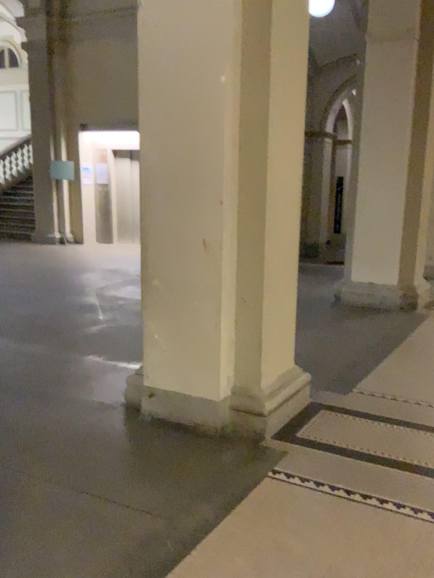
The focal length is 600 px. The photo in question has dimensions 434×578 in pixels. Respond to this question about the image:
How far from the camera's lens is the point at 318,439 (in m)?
3.55

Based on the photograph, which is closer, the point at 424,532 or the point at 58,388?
the point at 424,532

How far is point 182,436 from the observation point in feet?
11.9

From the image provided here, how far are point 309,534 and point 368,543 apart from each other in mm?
249

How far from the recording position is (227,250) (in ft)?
11.7

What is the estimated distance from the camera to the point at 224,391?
364cm

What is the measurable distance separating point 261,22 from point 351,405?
2457 millimetres

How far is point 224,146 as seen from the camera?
3446 millimetres

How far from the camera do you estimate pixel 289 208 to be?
3.68 metres

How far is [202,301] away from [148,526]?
1351 mm

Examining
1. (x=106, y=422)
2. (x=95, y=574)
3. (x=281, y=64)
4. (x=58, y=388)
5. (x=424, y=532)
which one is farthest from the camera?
(x=58, y=388)

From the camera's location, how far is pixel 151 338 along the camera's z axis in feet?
12.5

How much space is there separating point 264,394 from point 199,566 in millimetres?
1519

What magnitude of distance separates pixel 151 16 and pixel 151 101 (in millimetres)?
446

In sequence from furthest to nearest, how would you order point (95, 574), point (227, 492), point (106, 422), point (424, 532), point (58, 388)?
1. point (58, 388)
2. point (106, 422)
3. point (227, 492)
4. point (424, 532)
5. point (95, 574)

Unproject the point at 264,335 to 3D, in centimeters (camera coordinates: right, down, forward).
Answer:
(30, 29, 378)

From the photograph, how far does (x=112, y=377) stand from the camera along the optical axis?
4.61 meters

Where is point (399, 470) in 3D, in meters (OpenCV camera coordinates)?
(0.97, 0.96, 3.14)

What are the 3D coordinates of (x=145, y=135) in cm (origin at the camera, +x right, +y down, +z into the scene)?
(-41, -88, 352)

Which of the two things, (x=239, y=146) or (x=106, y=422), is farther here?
(x=106, y=422)

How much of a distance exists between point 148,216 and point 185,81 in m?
0.80

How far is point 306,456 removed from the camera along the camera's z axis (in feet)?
11.0

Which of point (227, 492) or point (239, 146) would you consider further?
point (239, 146)
